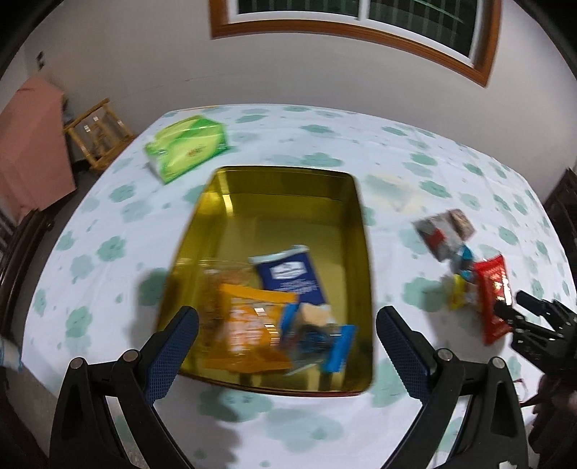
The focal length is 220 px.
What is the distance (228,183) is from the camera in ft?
0.90

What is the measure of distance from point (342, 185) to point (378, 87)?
104.0 centimetres

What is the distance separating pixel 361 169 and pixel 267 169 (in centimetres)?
17.0

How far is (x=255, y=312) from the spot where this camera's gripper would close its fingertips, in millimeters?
47

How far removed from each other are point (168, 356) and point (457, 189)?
0.48 metres

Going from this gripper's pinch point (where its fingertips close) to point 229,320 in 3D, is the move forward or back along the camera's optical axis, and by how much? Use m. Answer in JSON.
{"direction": "forward", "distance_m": 0.030}

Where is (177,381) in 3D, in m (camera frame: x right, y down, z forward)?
(-0.105, 0.130, 0.164)

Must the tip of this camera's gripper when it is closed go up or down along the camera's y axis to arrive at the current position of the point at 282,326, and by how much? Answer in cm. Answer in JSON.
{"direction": "down", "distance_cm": 3.1}

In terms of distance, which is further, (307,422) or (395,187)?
(395,187)

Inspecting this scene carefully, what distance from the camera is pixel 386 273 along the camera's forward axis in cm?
23.3

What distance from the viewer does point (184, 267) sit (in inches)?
7.83

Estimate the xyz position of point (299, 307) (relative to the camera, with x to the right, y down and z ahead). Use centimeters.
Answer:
(1.1, 5.5, 19.3)

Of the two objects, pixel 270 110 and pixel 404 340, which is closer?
pixel 404 340

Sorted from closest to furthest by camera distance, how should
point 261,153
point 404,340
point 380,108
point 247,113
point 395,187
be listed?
point 404,340 < point 395,187 < point 261,153 < point 247,113 < point 380,108

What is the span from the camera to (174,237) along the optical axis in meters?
0.26

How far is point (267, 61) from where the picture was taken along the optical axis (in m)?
0.84

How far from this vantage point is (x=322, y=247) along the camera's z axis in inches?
9.90

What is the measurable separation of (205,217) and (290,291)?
0.417 ft

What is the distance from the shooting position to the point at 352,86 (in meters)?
0.89

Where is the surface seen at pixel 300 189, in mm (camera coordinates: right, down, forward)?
(17, -72, 281)

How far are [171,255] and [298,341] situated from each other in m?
0.18

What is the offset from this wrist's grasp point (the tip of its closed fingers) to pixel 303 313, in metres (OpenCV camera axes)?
(0.014, 0.025, 0.059)

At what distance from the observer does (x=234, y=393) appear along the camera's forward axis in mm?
163

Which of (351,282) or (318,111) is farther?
(318,111)

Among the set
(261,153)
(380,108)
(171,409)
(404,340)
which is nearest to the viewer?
(404,340)

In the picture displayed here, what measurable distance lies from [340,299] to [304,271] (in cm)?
4.7

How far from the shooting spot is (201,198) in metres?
0.23
